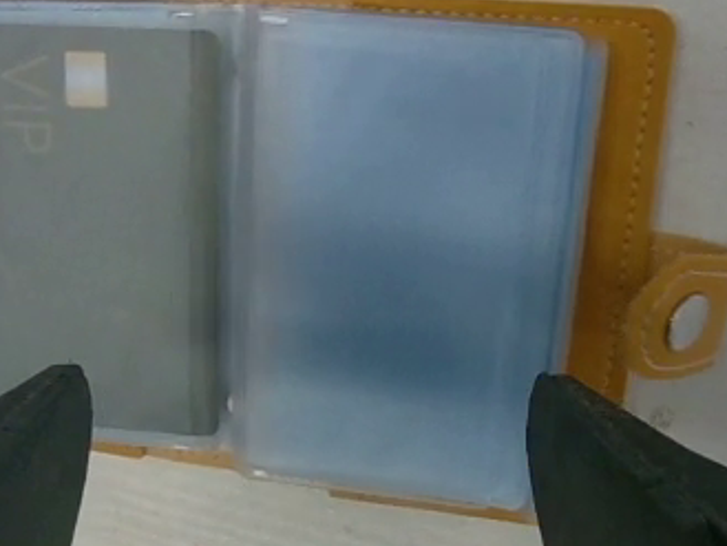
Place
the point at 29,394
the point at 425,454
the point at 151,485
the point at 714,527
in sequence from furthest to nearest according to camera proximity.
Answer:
the point at 151,485, the point at 425,454, the point at 29,394, the point at 714,527

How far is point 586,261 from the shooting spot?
7.40 inches

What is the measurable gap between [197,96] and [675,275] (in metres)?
0.095

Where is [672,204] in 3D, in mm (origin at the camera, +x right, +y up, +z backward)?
(59, 13, -185)

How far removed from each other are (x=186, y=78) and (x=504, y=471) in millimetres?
100

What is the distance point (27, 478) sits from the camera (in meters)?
0.115

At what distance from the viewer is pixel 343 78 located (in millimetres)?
176

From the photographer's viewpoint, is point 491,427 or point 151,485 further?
point 151,485

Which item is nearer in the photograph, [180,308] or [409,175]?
[409,175]

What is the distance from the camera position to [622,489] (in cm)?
10.4

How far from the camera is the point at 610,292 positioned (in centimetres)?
18.9

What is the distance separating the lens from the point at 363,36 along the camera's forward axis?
0.571 ft

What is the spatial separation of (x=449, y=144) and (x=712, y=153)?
0.049 m

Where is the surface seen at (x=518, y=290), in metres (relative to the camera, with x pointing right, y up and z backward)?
(0.029, -0.003, -0.182)

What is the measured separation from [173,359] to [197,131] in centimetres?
4.9

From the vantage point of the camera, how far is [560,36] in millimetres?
170

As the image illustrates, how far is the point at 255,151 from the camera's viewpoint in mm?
182

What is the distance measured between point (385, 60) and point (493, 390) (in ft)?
0.217

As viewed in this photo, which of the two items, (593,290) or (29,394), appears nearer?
(29,394)

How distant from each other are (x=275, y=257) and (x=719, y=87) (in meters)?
0.088

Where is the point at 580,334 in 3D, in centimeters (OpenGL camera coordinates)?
(4.3, -1.2, -19.2)

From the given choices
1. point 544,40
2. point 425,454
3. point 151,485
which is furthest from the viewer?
point 151,485

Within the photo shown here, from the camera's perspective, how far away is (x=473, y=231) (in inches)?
7.10
